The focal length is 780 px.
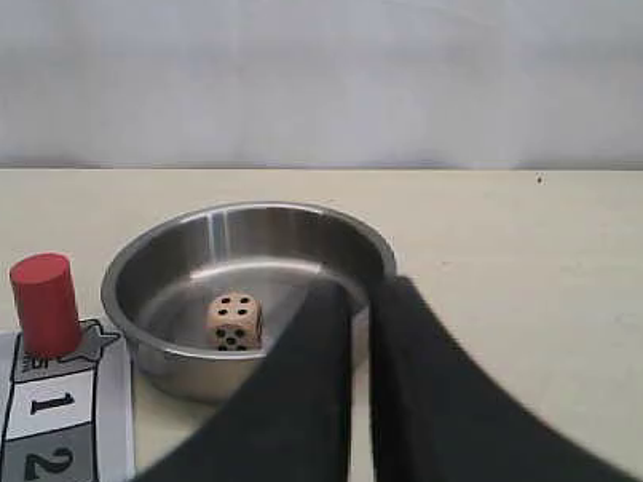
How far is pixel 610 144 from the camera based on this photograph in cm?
70.4

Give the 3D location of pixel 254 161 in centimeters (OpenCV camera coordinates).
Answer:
(-6.4, -7.5, 74.3)

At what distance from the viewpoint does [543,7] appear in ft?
2.110

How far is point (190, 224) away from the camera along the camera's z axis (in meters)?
0.551

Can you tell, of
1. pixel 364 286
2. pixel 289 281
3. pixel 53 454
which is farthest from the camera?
pixel 289 281

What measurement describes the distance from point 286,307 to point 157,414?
0.118m

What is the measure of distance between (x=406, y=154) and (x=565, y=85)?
154mm

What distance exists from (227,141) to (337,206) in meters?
0.142

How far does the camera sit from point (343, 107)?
2.317 feet

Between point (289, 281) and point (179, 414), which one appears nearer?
point (179, 414)

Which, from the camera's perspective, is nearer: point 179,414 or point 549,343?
point 179,414

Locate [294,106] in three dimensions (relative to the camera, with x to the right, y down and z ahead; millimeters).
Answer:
(-25, -123, 709)

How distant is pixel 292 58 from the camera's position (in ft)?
2.248

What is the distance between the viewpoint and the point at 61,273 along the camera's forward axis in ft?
1.560

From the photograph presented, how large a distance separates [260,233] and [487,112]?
256 millimetres

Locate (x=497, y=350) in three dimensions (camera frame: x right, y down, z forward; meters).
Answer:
(0.106, 0.065, 0.487)

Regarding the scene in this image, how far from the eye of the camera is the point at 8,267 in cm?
59.0

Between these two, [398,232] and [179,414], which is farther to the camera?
[398,232]

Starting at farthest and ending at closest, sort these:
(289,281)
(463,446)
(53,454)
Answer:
(289,281)
(53,454)
(463,446)

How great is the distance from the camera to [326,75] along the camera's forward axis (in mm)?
691

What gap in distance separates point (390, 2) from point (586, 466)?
0.625 meters

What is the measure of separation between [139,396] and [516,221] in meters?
0.326

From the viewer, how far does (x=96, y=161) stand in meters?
0.758
